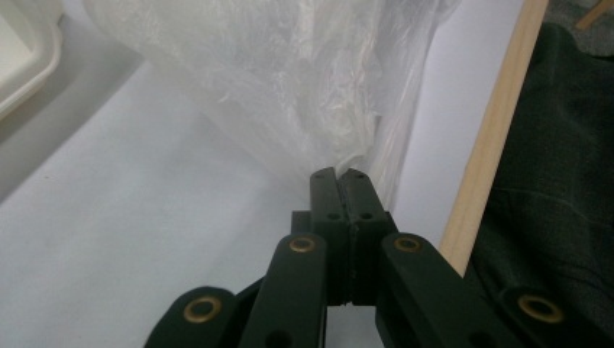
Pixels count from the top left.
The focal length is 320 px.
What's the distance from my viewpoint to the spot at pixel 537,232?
0.199 m
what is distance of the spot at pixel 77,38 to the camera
0.143 m
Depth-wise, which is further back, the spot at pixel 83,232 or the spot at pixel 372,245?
the spot at pixel 83,232
